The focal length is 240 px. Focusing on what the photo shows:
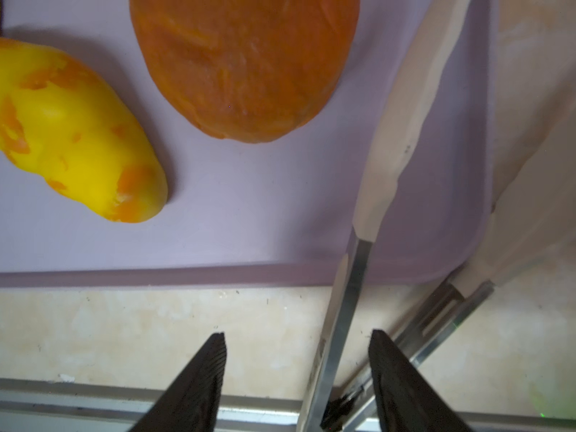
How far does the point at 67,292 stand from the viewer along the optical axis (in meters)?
0.18

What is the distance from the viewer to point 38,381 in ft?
0.66

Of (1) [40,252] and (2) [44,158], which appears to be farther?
(1) [40,252]

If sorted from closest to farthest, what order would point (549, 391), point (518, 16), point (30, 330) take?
point (518, 16), point (549, 391), point (30, 330)

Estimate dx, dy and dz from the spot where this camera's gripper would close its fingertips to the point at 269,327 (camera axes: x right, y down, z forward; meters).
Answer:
(-0.013, 0.016, 0.057)

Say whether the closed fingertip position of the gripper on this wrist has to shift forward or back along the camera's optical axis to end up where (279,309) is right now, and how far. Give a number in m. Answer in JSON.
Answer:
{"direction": "forward", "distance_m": 0.053}

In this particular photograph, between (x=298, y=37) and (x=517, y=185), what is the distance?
118mm

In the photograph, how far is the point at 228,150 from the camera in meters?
0.13

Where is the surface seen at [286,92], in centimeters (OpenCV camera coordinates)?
(0.0, -4.3, 8.8)

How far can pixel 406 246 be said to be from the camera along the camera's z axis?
126 millimetres

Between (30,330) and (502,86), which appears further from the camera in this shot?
(30,330)

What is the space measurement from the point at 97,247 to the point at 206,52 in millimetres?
142

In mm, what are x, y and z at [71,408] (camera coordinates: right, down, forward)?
(-173, 144, 201)

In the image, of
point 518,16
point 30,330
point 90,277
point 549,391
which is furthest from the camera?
point 30,330

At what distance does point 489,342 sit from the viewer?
129 millimetres

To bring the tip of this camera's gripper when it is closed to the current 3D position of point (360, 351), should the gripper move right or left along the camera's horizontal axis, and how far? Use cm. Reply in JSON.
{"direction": "right", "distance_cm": 2.3}

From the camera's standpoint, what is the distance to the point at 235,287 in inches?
5.71

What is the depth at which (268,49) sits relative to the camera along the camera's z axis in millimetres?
80

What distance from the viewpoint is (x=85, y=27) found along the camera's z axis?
0.436 ft

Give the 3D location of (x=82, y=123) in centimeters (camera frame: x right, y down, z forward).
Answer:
(-9.4, -4.0, 11.3)

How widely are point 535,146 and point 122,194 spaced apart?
7.75 inches

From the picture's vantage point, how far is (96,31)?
0.13m

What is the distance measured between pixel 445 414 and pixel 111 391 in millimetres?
231

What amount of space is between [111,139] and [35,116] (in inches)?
1.12

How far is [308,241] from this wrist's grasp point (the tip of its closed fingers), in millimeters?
54

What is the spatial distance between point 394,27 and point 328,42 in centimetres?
4.8

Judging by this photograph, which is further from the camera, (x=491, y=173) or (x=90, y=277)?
(x=90, y=277)
